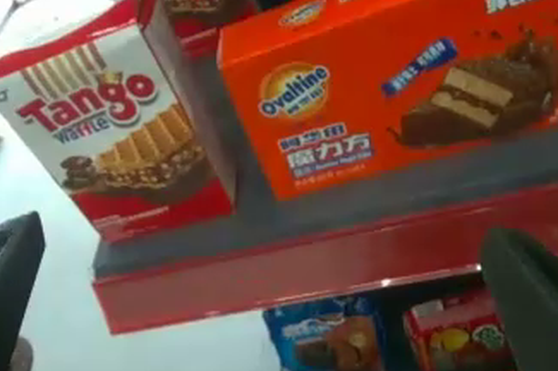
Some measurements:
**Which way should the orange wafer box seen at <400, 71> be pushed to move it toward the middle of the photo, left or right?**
left

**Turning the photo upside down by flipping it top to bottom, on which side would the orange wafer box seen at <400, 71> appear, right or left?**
right

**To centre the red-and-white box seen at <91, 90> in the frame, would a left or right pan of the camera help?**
left

